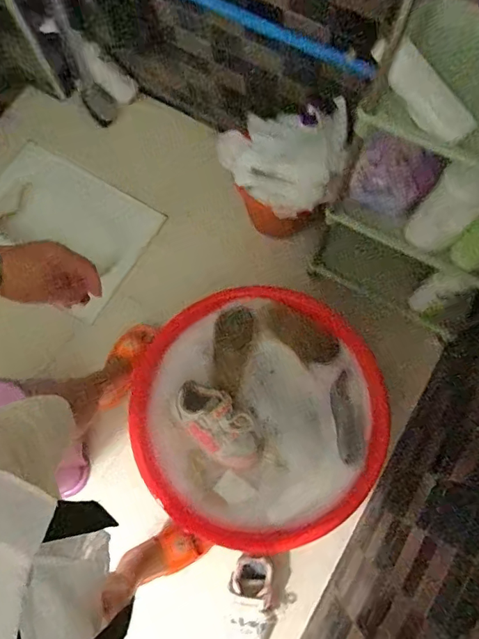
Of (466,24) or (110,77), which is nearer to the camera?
(466,24)

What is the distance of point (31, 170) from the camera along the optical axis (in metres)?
1.388

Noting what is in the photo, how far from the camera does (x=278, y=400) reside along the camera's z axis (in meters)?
1.038

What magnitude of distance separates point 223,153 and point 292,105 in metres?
0.232

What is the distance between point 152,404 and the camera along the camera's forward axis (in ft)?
3.473

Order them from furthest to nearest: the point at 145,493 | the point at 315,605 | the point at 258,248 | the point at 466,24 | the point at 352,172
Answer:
the point at 258,248 → the point at 145,493 → the point at 315,605 → the point at 352,172 → the point at 466,24

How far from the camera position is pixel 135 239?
1375 mm

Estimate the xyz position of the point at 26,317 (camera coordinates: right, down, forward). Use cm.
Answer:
(-64.8, -0.5, 133.9)

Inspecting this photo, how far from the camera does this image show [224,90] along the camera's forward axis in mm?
1201

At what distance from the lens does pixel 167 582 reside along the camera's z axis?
1.038 metres

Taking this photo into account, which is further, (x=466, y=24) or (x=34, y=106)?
(x=34, y=106)

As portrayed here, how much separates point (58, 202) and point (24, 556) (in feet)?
4.476

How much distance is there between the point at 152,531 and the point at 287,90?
3.921 feet

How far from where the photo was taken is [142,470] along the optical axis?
3.334 ft

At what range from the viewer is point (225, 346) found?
3.483 feet

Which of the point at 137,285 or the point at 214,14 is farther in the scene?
the point at 137,285

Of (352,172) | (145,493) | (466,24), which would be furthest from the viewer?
(145,493)

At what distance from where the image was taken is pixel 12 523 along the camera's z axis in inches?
8.18

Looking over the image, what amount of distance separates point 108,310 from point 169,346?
0.388 meters

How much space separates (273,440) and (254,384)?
0.447ft

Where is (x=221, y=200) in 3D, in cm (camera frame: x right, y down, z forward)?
(-5.5, -35.7, 132.1)

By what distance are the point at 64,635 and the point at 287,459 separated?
73.6 cm

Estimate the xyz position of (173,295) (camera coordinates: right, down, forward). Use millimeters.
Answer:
(-207, -75, 1371)
